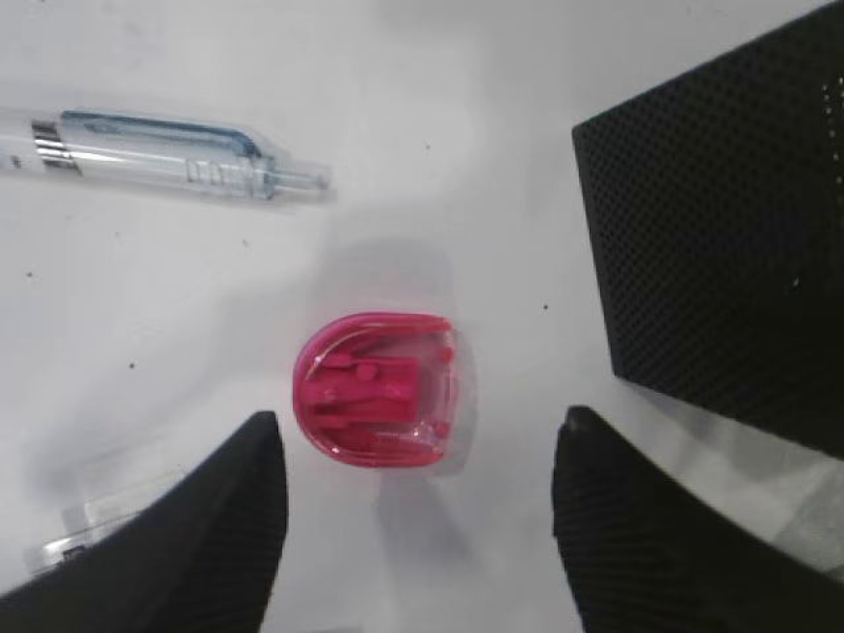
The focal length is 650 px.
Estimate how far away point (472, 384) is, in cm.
17.6
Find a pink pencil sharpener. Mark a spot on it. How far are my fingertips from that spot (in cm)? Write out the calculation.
Where the fingertips would meet: at (418, 427), depth ≈ 12.1 cm
Pink pencil sharpener: at (376, 375), depth ≈ 15.8 cm
Forward = object depth − fingertip depth = 15.8 − 12.1 = 3.7 cm
Right of the fingertips ≈ -1.1 cm
Down from the fingertips ≈ -0.5 cm
Distance = √(forward² + right² + down²) = √(3.7² + (-1.1)² + (-0.5)²) = 3.9 cm
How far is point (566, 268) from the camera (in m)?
0.179
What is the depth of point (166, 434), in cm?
16.1
